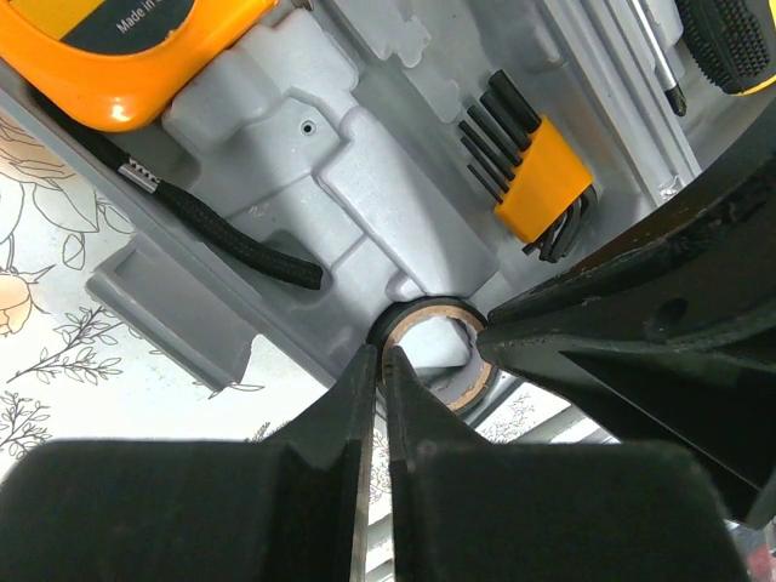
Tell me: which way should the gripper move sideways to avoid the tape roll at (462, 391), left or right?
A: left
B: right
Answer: A
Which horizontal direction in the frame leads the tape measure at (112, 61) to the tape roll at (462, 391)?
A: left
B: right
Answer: B
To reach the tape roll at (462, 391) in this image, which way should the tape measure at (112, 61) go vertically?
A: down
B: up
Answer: A
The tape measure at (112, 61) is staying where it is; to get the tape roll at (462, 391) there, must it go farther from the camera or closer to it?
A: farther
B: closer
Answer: B
